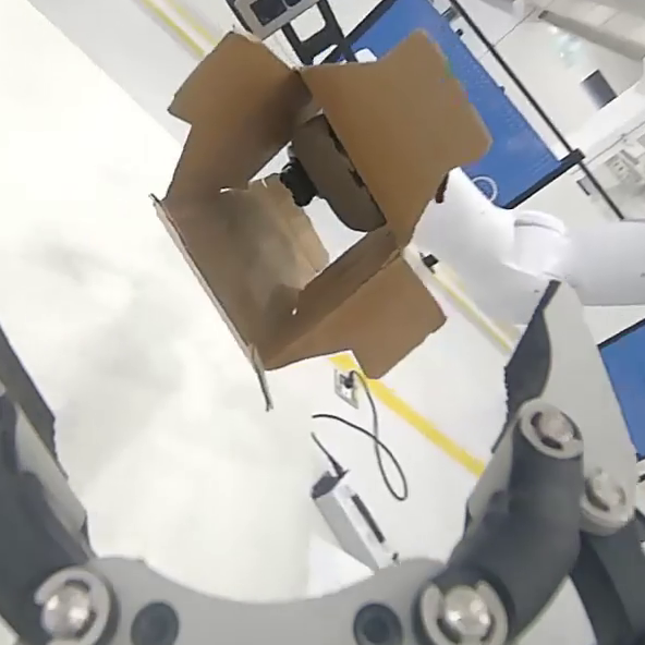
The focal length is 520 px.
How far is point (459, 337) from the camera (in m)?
3.217
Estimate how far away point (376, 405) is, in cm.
198.6
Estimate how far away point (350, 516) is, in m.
1.378
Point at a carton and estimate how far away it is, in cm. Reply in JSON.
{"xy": [404, 122], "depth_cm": 15.4}
